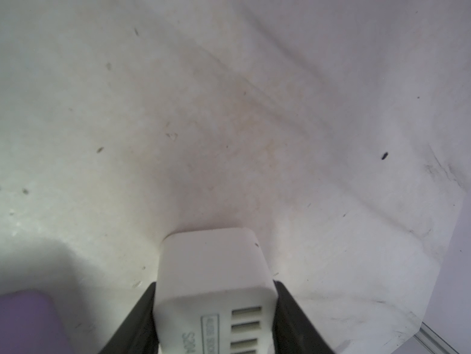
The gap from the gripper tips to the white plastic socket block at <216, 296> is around 2.5 cm.
